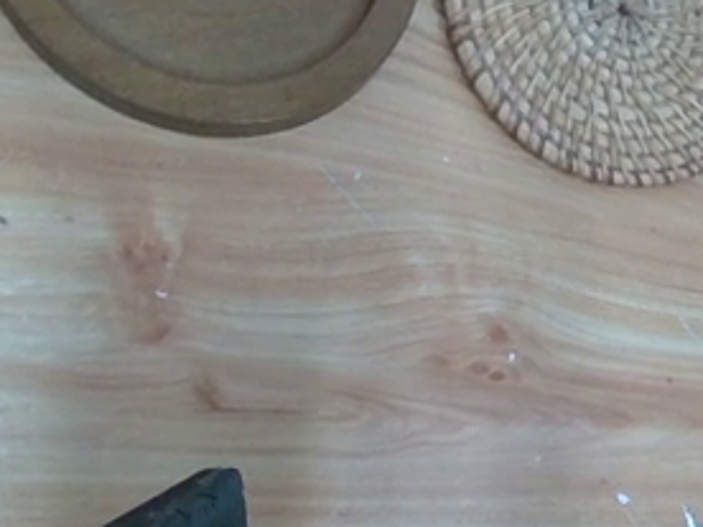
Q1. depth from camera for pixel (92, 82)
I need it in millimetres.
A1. 248 mm

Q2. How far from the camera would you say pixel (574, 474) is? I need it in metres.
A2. 0.264 m

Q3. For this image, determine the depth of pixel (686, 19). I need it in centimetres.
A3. 30.0 cm

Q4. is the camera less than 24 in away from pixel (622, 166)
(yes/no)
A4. yes

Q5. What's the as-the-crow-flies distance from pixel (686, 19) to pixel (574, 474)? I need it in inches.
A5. 5.6 in

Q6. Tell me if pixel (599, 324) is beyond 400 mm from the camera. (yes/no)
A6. no

